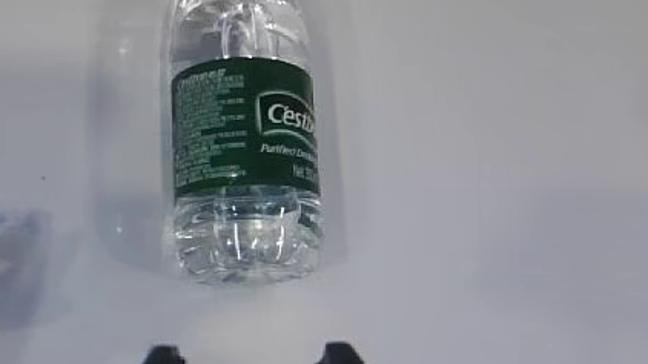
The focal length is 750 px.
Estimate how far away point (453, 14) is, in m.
0.382
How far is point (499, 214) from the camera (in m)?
0.356
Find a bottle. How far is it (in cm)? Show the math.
Position in the image: (246, 180)
Edges: (171, 84), (311, 82)
Apparent span = sqrt((311 - 171)^2 + (84 - 82)^2) = 140 px
Actual span ≈ 5.8 cm
Depth = focal length * actual span / apparent span = 750 * 5.8 / 140 = 31.1 cm
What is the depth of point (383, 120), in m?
0.362
